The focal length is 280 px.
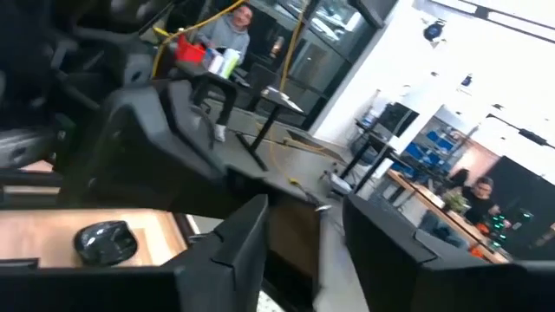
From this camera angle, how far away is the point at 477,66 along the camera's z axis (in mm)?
4482

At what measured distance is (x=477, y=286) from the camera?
0.140 feet

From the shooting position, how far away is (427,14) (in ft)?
15.321

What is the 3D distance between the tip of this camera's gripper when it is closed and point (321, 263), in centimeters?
2.6

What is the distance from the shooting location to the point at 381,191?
3.095m

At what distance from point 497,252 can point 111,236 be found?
299.9 centimetres

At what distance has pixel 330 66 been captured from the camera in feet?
16.426

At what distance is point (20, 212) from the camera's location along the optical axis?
1.398 feet

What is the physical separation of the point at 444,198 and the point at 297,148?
242.4cm

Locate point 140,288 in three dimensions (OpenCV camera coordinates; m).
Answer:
(-0.018, 0.017, 0.035)

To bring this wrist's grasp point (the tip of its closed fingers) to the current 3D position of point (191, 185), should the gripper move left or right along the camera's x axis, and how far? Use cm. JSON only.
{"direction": "left", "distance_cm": 5.5}

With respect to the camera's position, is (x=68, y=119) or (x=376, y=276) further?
(x=68, y=119)

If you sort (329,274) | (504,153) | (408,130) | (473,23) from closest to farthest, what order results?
(329,274)
(408,130)
(504,153)
(473,23)

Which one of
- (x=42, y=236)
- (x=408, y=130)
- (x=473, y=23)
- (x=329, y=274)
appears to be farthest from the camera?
(x=473, y=23)

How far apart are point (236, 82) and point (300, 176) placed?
1715 mm

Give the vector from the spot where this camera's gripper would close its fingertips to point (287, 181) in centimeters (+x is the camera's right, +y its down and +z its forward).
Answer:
(3.9, 28.2, 328.5)

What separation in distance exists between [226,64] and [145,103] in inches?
90.82

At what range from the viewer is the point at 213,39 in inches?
95.29

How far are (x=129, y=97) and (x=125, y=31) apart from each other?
0.057m

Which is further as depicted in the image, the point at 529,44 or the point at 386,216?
the point at 529,44

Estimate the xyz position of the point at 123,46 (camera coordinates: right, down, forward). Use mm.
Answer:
(-82, -56, 143)

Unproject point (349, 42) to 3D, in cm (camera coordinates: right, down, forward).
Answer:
(115.6, -199.0, 488.1)

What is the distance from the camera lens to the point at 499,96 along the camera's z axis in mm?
4257

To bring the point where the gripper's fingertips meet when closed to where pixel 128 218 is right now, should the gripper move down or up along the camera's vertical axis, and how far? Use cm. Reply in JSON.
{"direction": "down", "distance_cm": 9.9}

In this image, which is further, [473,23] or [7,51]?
[473,23]

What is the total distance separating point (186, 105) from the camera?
0.155m

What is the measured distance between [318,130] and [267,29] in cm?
226.3
